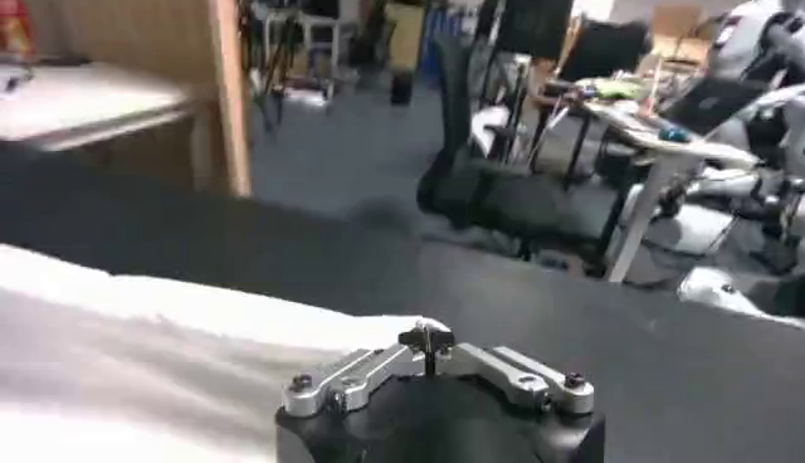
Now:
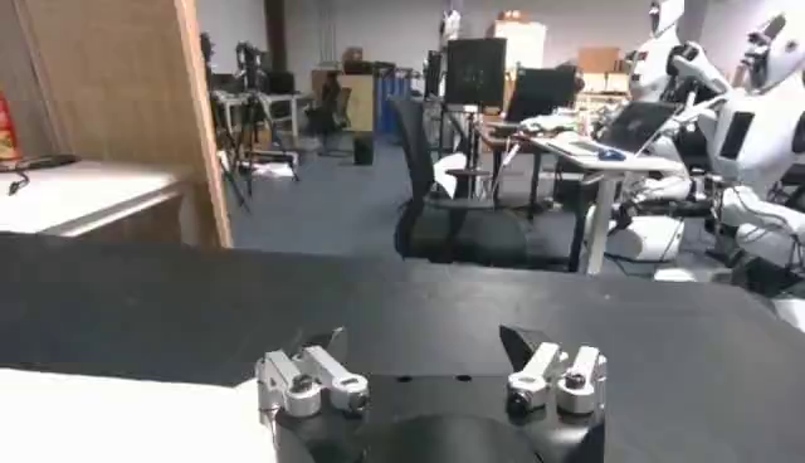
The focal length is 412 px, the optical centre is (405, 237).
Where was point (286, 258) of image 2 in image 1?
[279, 213]
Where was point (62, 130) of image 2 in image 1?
[77, 26]
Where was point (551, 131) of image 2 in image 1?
[608, 97]
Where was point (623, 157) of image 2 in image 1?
[688, 140]
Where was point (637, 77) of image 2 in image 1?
[720, 46]
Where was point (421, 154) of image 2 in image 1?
[460, 104]
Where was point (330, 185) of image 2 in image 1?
[362, 122]
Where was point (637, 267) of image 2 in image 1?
[671, 257]
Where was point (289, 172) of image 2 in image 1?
[322, 103]
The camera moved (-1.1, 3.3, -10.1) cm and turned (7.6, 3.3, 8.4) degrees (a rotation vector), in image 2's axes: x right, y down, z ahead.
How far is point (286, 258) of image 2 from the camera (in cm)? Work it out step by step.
Match in image 1: (279, 213)
Lens distortion: small
Corrected for the turn = (279, 213) rotated by (-7.6, -3.3, -8.4) degrees = (254, 289)
Parallax in x = 254 - 286 = -32 px
Pixels from centre = 254 - 405 = -151 px
Depth = (focal length * move right - pixels from centre * move ahead) / parallax = (412 * (-1.1) - (-151) * (-10.1)) / (-32) = (-453.2 - 1525.1) / (-32) = -1978.3 / (-32) = 61.8 cm
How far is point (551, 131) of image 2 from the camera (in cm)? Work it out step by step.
Match in image 1: (608, 97)
Lens distortion: small
Corrected for the turn = (608, 97) rotated by (-7.6, -3.3, -8.4) degrees = (555, 134)
Parallax in x = 555 - 551 = 4 px, too small to triangulate
Depth: about 199.2 cm
